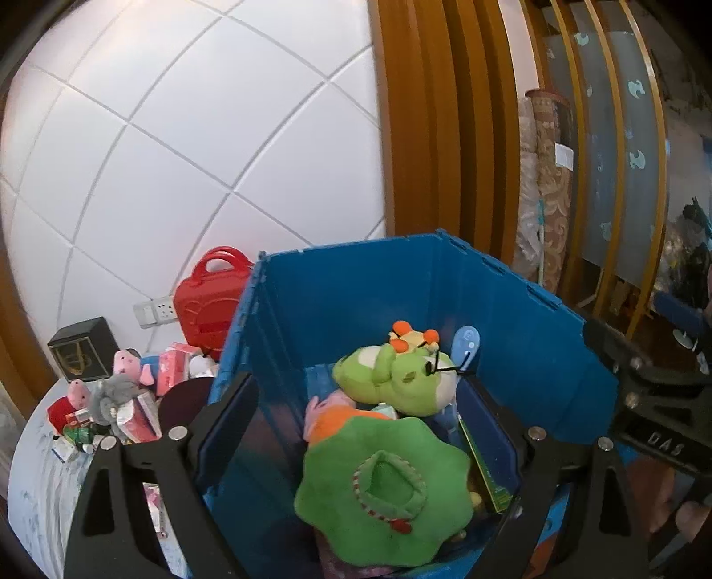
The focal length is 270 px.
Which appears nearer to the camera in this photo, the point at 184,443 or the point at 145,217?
the point at 184,443

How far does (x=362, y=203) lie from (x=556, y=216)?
2.490 ft

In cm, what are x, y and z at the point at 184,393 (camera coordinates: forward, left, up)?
(45.0, 33.9, -18.4)

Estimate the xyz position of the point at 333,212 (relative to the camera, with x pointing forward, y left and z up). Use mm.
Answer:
(757, 62, 255)

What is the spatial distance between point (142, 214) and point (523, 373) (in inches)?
36.77

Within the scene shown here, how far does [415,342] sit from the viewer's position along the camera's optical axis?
58.3 cm

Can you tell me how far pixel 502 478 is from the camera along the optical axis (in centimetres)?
6.5

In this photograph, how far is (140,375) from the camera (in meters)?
0.50

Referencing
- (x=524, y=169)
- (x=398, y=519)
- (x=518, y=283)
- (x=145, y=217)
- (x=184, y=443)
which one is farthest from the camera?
(x=524, y=169)

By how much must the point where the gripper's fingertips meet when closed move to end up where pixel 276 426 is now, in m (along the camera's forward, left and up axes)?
(0.155, 0.091, -0.110)

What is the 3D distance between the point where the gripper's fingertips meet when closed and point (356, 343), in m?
0.52

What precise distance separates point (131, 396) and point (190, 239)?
0.45 metres

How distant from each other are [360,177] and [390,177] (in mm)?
103

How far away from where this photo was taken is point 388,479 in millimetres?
271

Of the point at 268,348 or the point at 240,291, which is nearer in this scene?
the point at 268,348

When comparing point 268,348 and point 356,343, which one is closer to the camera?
point 268,348

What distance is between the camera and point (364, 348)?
0.45m

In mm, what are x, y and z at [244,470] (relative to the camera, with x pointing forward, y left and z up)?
(168, 84, -129)

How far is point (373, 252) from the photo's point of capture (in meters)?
0.57

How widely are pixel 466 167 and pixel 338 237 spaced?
436 millimetres

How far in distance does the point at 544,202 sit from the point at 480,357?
0.78 meters

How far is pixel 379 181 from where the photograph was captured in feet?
2.49

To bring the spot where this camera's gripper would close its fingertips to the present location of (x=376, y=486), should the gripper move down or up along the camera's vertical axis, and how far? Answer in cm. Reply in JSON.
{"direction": "down", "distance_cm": 17.5}

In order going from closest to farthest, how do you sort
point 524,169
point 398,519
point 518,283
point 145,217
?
point 398,519, point 518,283, point 145,217, point 524,169

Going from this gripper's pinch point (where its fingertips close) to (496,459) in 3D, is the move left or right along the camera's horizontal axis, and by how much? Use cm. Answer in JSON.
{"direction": "right", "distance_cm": 4.8}

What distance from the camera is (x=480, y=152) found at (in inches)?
25.77

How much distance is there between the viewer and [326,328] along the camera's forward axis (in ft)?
2.02
